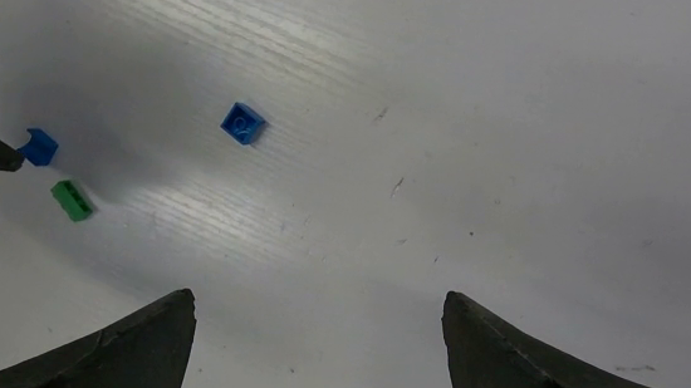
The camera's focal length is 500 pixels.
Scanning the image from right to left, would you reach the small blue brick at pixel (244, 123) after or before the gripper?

after

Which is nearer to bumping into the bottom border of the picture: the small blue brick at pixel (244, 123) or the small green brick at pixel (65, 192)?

the small green brick

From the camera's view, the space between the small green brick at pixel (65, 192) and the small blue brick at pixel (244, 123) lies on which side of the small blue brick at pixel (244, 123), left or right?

left

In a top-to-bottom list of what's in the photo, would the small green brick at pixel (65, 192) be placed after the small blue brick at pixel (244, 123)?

yes

